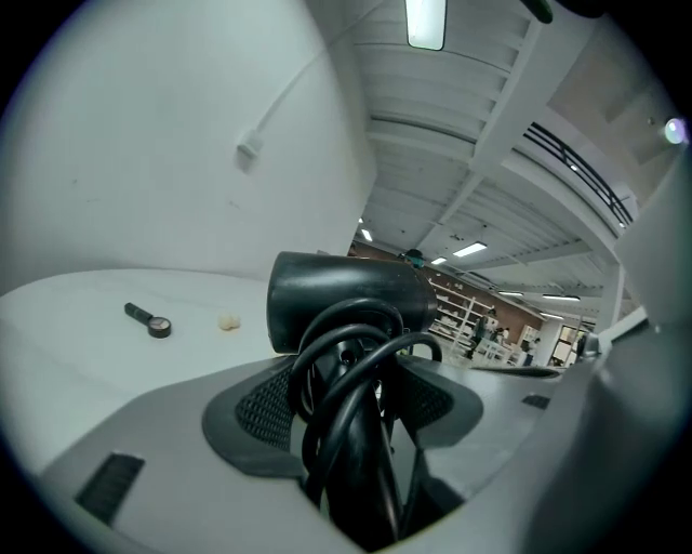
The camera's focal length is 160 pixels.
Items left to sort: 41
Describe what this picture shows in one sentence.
A gripper holds a black hair dryer with its cord wrapped around it above a table, with a large room in the background.
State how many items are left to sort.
41 items
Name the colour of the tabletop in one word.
White
Distance of the point at (237, 318) from the lens?
Approximately 35.7cm.
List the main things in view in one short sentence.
There is a hair dryer with a coiled cord, a small dark object with a round end, a small cream-coloured lump, a table, ceiling lights and shelves.
In this photo, does the hair dryer at (346, 299) lie less than 6cm from the point the shot was taken from?
No.
How far off is the point at (300, 242) from whoever took this picture?
Approximately 118.1cm.
